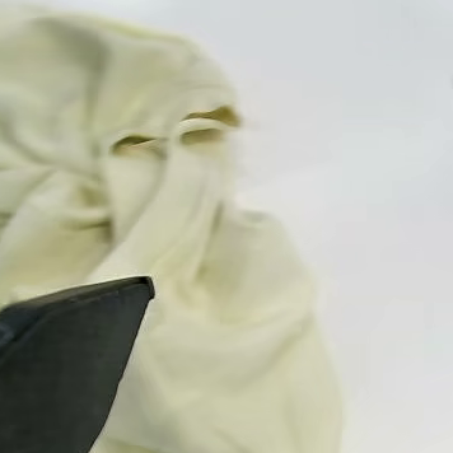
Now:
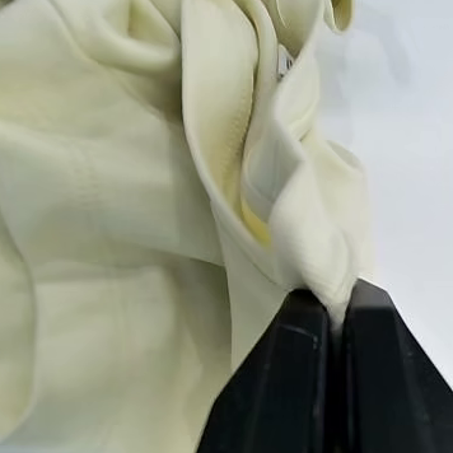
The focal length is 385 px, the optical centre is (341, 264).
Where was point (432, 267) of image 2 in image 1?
[387, 277]
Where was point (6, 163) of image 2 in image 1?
hidden
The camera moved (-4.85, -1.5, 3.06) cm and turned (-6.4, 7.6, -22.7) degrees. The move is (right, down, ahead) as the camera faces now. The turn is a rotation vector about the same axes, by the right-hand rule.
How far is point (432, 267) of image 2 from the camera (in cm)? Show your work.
Same point in image 1: (387, 277)
Lens distortion: small
Corrected for the turn = (387, 277) rotated by (6.4, -7.6, 22.7) degrees = (337, 242)
Disparity in x = 337 − 432 = -95 px
Pixels from centre = 337 − 341 = -4 px
Depth = (focal length × move right − pixels from centre × move ahead) / disparity = (385 × (-4.85) − (-4) × 3.06) / (-95) = (-1867.25 − (-12.24)) / (-95) = -1855.01 / (-95) = 19.5 cm
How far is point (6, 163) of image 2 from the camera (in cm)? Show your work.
Same point in image 1: hidden, so can't triangulate
Estimated depth ≈ 9.4 cm
